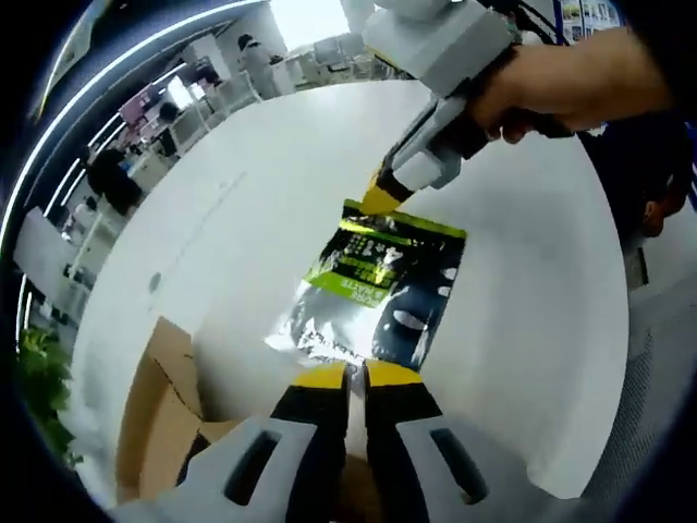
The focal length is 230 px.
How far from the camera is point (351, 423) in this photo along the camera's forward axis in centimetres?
13.1

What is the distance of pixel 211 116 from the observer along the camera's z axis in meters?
1.94

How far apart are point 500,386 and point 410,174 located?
158 mm

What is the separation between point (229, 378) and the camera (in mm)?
166

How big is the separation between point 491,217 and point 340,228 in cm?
15.1

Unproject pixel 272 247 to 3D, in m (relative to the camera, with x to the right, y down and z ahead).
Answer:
(-0.091, -0.013, 0.236)

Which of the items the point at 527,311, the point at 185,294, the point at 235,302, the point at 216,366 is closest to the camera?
the point at 527,311

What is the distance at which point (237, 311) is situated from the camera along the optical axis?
20.3 centimetres

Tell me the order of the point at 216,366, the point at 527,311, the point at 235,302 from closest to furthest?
1. the point at 527,311
2. the point at 216,366
3. the point at 235,302

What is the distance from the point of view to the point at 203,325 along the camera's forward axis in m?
0.20

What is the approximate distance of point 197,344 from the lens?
0.628 feet

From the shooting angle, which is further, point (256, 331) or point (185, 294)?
point (185, 294)

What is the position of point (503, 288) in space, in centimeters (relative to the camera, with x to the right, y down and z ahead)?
(11.7, 2.3, 15.7)

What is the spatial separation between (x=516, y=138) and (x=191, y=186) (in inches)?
23.21

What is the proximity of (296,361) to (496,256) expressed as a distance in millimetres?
186

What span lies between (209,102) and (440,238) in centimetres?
329.0

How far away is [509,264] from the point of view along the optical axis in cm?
16.5

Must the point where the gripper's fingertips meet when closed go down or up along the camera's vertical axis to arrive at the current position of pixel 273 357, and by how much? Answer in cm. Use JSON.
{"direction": "down", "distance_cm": 3.0}

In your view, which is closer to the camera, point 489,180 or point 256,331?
point 256,331

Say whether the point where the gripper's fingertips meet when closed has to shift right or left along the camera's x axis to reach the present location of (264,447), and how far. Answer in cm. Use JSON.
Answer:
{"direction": "left", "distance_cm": 2.3}

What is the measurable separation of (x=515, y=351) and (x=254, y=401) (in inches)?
8.23

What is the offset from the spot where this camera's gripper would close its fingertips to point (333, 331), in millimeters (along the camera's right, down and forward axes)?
(-15, 5, 47)

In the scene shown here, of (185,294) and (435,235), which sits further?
(185,294)

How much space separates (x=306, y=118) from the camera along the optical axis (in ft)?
1.40

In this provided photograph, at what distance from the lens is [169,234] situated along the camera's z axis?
330 mm

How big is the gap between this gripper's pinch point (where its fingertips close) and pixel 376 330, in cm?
4.4

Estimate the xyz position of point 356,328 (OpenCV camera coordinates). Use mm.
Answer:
(0, 52, 169)
